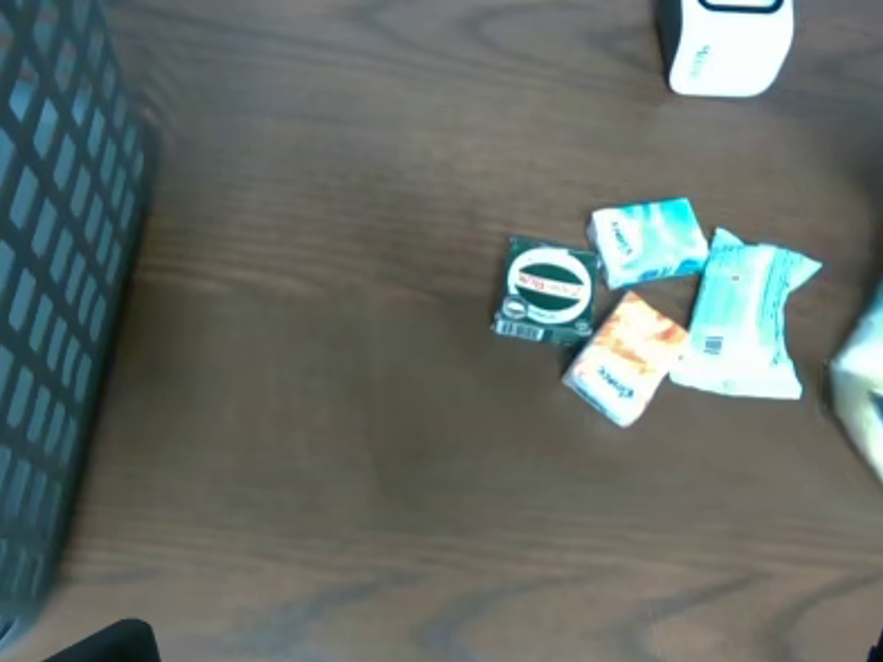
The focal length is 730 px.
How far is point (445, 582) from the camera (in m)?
0.430
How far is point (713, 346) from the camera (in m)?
0.478
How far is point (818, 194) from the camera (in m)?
0.567
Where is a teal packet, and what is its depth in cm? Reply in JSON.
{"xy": [650, 243], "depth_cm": 49.5}
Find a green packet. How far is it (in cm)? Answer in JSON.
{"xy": [551, 279], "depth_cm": 48.2}
